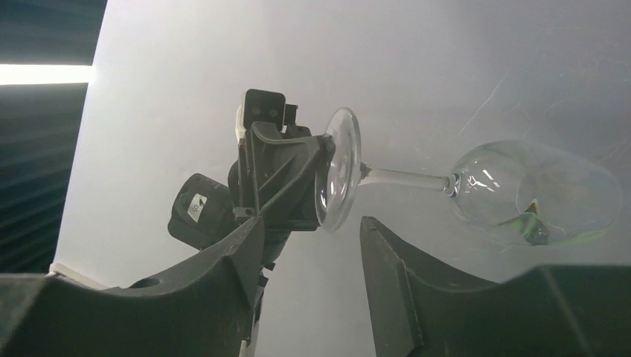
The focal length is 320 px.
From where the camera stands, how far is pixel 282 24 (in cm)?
49.6

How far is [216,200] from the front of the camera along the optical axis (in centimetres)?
32.7

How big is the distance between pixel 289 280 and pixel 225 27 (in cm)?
47.2

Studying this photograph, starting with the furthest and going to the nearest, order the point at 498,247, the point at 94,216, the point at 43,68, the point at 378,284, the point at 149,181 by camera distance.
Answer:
the point at 43,68, the point at 94,216, the point at 149,181, the point at 498,247, the point at 378,284

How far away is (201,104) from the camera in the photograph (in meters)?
0.563

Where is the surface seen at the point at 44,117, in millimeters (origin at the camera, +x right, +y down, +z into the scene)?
(-1657, -395, 1944)

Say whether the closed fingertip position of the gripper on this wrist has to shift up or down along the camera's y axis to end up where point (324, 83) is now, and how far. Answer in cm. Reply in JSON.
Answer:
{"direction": "up", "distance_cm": 17.3}

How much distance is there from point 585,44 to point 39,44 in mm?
2293

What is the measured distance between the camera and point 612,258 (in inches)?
20.22

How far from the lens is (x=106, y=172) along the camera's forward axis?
2.117 feet

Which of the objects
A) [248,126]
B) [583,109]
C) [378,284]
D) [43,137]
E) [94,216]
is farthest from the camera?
[43,137]

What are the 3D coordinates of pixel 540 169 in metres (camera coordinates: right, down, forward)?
(0.346, -0.019, 0.492)

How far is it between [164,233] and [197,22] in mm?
411

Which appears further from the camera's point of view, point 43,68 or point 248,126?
point 43,68

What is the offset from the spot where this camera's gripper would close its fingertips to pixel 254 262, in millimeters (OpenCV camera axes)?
(-16, 14, -24)

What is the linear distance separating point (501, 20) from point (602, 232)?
0.365 metres

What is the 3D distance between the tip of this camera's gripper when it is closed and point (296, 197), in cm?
7.9

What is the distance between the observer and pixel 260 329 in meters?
0.692

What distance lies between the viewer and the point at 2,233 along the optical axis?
6.785ft

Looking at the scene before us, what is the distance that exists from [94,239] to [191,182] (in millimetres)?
538

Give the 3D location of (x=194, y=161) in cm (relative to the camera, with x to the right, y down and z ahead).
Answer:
(-22.6, -3.9, 59.9)

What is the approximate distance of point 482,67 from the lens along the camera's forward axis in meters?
0.462

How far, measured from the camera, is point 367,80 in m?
0.497

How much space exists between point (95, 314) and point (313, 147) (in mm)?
170

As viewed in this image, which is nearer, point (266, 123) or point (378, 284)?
point (378, 284)

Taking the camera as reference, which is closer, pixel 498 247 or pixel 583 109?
pixel 583 109

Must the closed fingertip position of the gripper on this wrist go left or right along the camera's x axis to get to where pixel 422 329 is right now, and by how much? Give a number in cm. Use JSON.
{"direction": "right", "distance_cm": 2.9}
